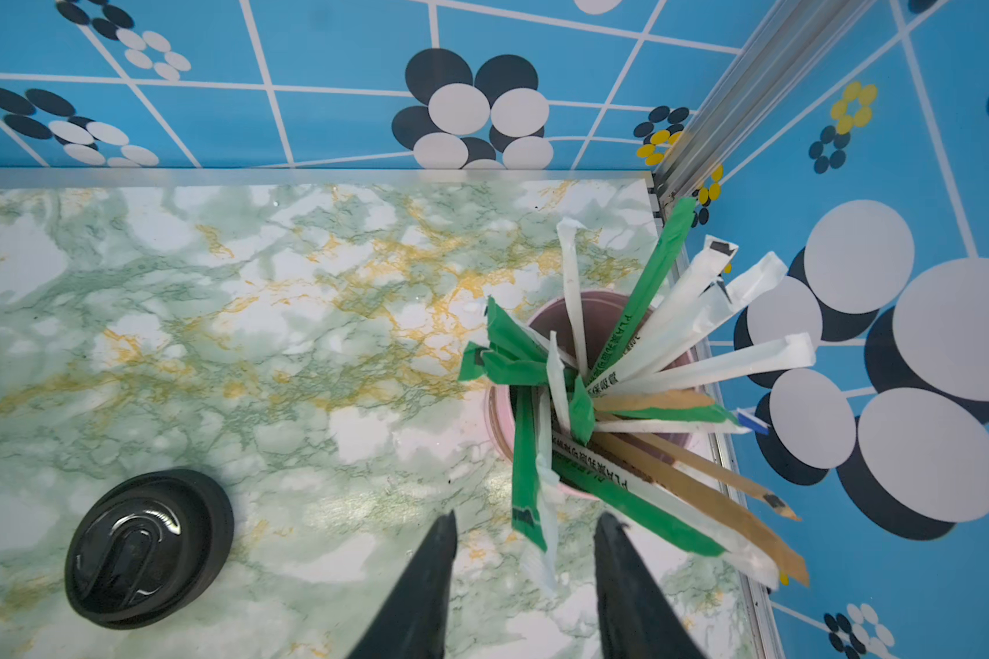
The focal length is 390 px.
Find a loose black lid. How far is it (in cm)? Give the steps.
Position in the image: (146, 548)
Edge pixels: (113, 488), (182, 607)
Size in pixels = sqrt((182 - 113)^2 + (607 - 488)^2) = 138 px
True size: about 9.1 cm
Distance = focal length * true size / size in pixels = 390 * 9.1 / 138 = 25.7 cm
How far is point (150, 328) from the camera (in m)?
0.34
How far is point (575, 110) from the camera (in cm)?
38.7
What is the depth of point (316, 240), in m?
0.36
